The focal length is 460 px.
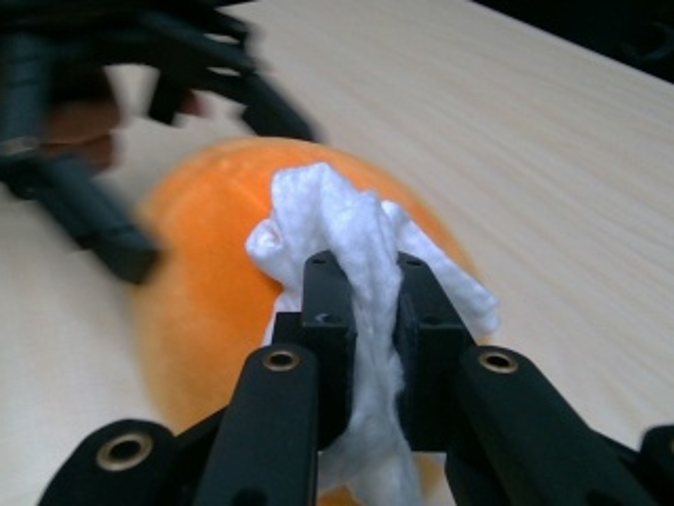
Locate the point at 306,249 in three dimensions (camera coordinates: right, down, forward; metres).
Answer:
(-0.007, -0.001, 0.100)

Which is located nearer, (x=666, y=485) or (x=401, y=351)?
(x=666, y=485)

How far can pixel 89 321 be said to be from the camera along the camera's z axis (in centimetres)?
22.2

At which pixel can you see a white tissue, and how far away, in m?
(348, 239), 0.094 m

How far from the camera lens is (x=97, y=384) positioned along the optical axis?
0.655 feet

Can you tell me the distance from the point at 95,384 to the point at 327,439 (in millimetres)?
166

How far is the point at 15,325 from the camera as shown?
0.22m

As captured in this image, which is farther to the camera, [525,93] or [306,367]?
[525,93]

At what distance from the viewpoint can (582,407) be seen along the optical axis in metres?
0.21

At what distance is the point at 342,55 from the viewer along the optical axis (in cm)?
45.1

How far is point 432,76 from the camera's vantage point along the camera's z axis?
42.8cm

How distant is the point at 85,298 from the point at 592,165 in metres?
0.35

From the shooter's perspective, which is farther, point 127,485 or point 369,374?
point 369,374

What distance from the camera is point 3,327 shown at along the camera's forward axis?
0.707 feet

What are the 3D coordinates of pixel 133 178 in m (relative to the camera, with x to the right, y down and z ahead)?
(-0.136, -0.050, 0.300)

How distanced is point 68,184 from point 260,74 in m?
0.09

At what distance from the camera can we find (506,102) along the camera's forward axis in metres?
0.40

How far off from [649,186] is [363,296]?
328 millimetres
